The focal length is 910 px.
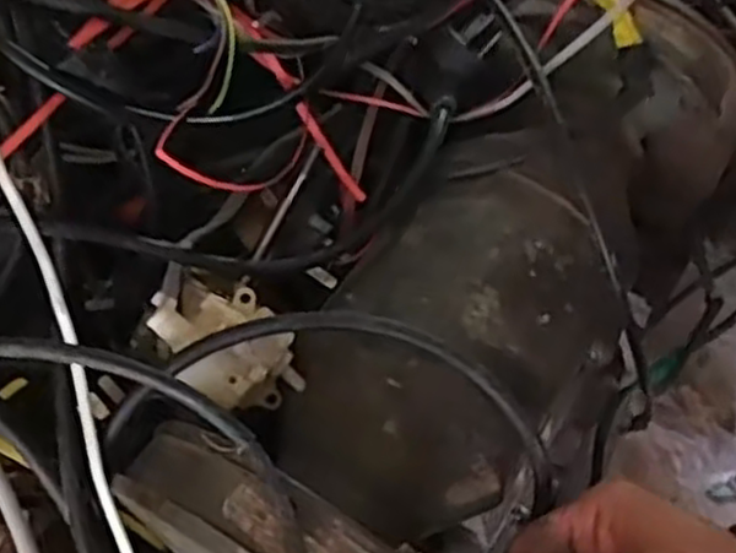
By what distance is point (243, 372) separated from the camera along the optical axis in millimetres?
402

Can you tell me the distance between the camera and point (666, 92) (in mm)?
468

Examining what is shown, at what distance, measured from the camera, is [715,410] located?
5.044 feet

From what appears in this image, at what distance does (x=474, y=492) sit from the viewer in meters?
0.413

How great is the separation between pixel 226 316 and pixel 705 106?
266 mm

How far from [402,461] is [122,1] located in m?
0.238

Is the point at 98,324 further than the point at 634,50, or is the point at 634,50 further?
the point at 98,324

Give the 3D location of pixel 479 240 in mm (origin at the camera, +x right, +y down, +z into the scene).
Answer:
(52, -17, 430)

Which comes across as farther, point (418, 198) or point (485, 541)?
point (485, 541)

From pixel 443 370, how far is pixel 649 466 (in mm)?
1162

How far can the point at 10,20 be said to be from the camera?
0.390 m

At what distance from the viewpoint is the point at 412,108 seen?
0.500m

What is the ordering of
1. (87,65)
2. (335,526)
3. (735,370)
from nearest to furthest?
(335,526)
(87,65)
(735,370)

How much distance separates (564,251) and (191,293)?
0.594 ft

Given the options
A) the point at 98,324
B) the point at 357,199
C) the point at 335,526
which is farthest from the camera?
the point at 98,324

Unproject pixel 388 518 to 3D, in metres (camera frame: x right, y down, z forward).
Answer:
(0.009, 0.109, 0.405)

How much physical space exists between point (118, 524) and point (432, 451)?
140mm

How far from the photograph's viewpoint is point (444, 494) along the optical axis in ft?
1.338

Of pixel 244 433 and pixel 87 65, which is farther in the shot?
pixel 87 65

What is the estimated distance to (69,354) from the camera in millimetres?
334

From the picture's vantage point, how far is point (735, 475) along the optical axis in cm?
147.5

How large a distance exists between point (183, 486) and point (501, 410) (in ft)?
0.461

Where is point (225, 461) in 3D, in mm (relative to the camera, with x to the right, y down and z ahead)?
(-56, 73, 353)
